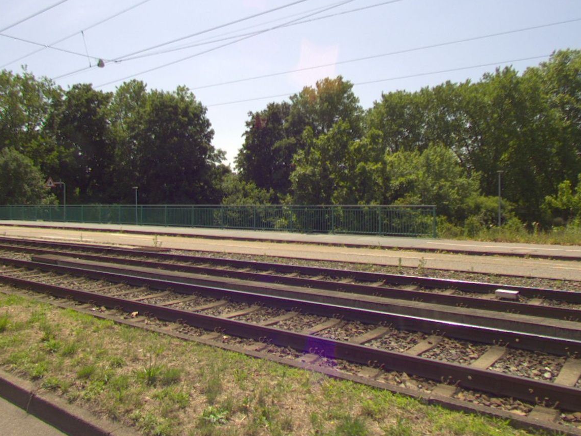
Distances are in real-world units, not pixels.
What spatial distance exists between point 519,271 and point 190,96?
59860 millimetres

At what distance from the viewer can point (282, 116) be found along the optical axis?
67.7 meters

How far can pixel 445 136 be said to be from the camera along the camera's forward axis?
66725 millimetres

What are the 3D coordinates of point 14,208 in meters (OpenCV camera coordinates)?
(-26.29, -0.84, 46.65)

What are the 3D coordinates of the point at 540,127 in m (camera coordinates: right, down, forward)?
(32.29, -11.42, 67.57)

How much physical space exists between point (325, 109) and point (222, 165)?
16.6 meters

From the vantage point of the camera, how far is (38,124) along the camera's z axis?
5765 centimetres

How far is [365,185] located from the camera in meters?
27.1

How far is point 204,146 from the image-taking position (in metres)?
57.3

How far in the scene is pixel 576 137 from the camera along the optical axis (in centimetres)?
7217

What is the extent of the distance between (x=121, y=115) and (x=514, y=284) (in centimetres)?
6695

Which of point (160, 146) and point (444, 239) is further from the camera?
point (160, 146)

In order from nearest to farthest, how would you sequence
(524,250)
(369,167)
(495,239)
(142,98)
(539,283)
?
(539,283) < (524,250) < (495,239) < (369,167) < (142,98)

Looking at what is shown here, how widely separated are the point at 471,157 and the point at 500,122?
18.3ft

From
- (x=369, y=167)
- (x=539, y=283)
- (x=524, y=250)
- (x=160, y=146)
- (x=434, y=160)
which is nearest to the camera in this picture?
(x=539, y=283)

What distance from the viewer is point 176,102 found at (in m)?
57.2

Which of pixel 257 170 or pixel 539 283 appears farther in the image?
pixel 257 170

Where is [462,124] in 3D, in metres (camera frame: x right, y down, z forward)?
(21.29, -11.30, 64.27)

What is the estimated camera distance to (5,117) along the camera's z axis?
55.4 metres

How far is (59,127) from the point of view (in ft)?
204

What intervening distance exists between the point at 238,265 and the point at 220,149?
51340 millimetres

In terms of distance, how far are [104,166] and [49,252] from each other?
51.6 m
